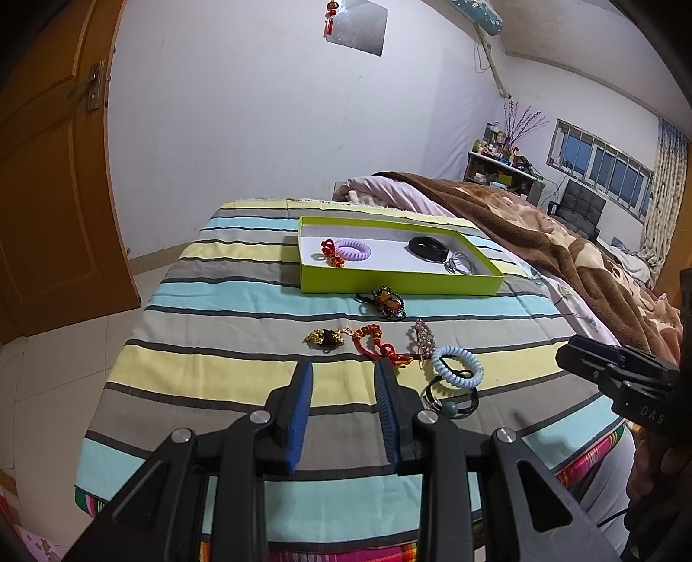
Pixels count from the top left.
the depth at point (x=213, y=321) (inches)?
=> Point (x=213, y=321) has a depth from the camera of 9.3 inches.
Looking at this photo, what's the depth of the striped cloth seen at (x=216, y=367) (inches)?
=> In camera coordinates, the striped cloth seen at (x=216, y=367) has a depth of 7.7 inches.
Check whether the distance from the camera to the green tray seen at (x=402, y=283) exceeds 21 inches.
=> no
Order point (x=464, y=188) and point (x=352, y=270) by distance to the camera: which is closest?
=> Out of point (x=464, y=188) and point (x=352, y=270), closest to the camera is point (x=352, y=270).
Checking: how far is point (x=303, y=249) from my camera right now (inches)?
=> From the viewpoint of this photo, point (x=303, y=249) is 14.4 inches away.
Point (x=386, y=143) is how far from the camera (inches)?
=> Along the camera's viewing axis, point (x=386, y=143) is 60.9 inches out.
